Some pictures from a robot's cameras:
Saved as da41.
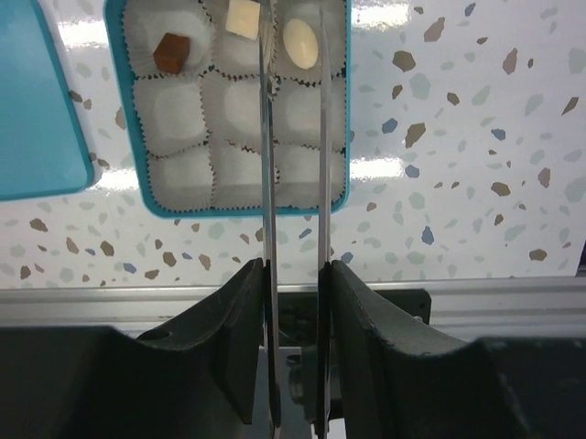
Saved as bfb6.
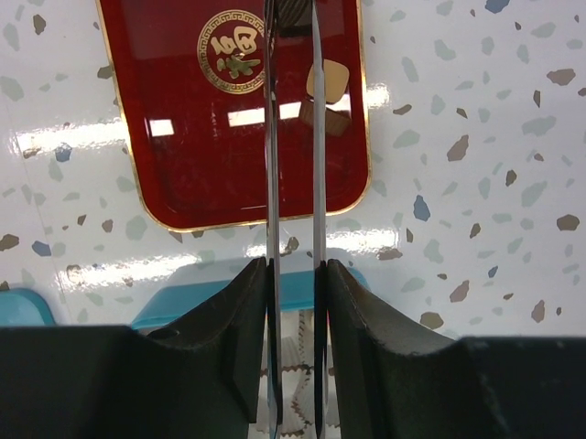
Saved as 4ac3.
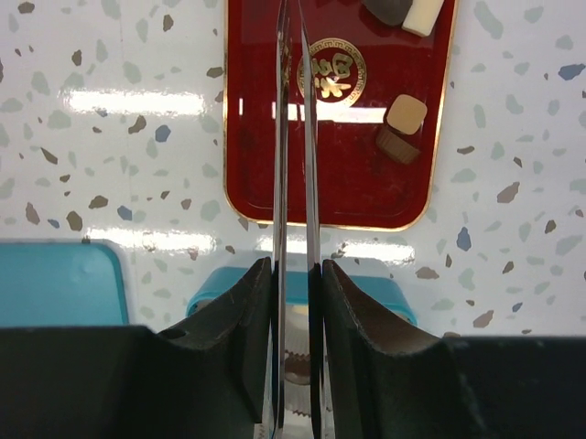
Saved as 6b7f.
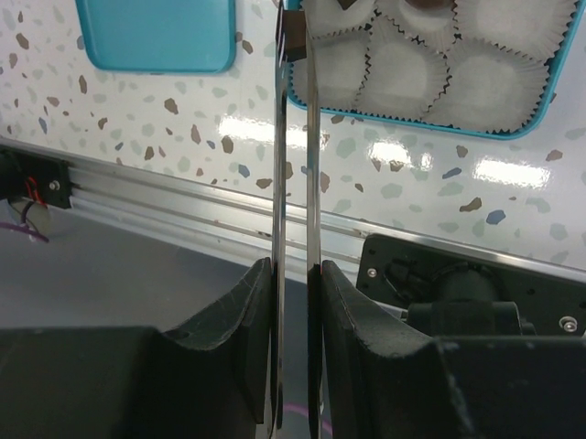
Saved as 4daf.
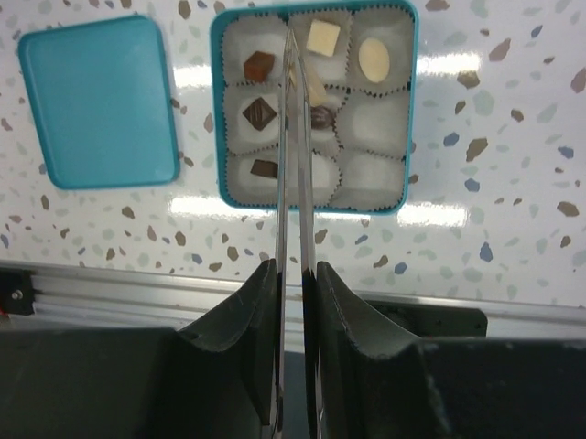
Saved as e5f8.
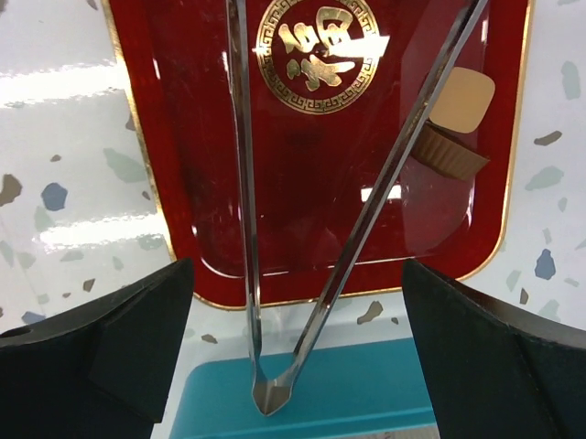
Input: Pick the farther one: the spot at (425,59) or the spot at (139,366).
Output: the spot at (425,59)
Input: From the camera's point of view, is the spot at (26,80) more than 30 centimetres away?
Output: no
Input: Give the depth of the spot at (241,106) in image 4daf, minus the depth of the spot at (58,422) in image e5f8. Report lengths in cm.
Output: 30.8 centimetres
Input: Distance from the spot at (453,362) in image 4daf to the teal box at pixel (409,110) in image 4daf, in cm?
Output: 31.6 centimetres
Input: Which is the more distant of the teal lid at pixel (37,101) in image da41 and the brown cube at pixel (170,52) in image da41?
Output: the teal lid
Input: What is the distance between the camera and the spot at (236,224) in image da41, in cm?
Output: 38.6 centimetres
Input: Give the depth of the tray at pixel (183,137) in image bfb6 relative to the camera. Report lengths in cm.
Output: 26.5 centimetres
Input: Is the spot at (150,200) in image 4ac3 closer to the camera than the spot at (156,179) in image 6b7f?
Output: yes
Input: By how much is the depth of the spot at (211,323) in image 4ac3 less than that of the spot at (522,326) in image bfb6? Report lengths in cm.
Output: 23.2 centimetres
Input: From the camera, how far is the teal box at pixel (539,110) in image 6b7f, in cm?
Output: 23.7 centimetres
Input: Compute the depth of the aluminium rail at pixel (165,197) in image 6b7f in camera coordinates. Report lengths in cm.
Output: 43.6 centimetres
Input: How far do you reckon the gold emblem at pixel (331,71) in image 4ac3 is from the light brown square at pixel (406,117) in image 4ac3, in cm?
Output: 7.0 centimetres
